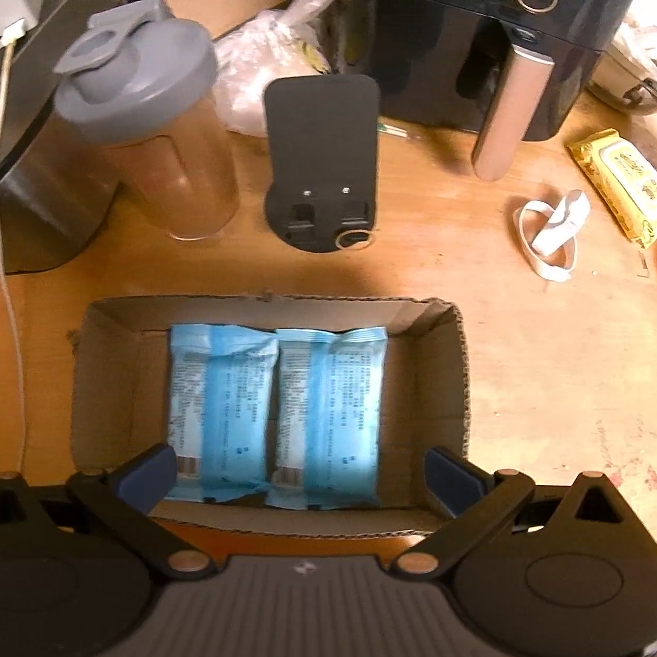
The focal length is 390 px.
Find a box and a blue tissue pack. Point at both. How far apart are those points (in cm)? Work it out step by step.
Box: at (121, 373), depth ≈ 26.8 cm
Blue tissue pack: at (329, 375), depth ≈ 25.7 cm
Offset in the image plane ≈ 15.2 cm
Depth offset = 26.8 − 25.7 = 1.1 cm
Total distance = √(offset in the image plane² + depth offset²) = √(15.2² + 1.1²) = 15.2 cm
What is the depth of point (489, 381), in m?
0.282
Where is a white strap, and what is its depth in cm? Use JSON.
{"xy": [565, 223], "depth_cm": 28.2}
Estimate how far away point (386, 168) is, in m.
0.320
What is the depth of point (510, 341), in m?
0.287
